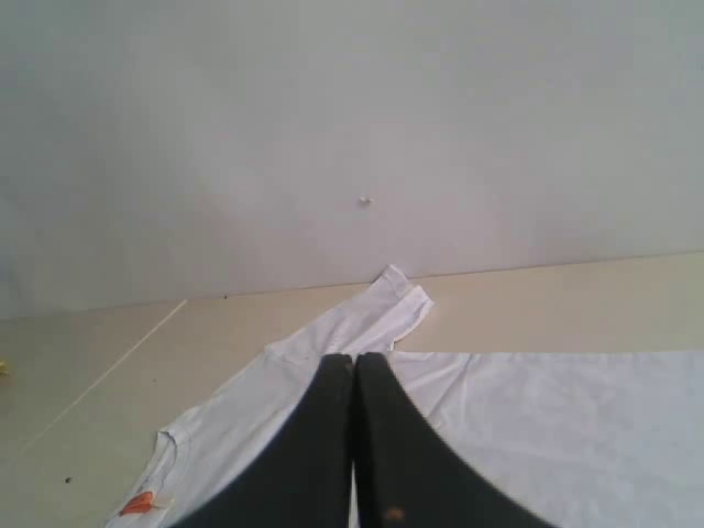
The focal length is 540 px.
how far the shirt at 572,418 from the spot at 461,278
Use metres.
0.283 m
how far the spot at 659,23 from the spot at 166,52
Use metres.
0.489 m
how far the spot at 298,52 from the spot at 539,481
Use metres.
0.448 m
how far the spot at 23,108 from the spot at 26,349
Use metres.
0.472 m
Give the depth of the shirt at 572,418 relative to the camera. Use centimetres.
43.3 cm
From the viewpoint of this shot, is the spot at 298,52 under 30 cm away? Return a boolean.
False
